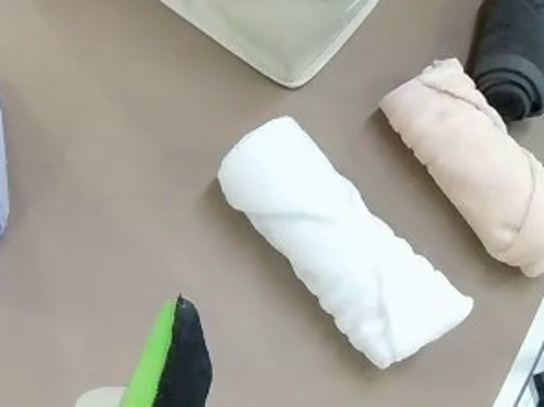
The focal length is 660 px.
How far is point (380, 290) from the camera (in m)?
0.471
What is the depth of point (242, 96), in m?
0.605
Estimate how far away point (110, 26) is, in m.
0.597
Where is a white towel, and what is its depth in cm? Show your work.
Location: (380, 288)
Edges: (237, 146), (431, 341)
Apparent size = √((431 - 237)² + (341 - 146)²) = 275 px
True size ≈ 20.6 cm
Depth = focal length × true size / apparent size = 660 × 20.6 / 275 = 49.4 cm
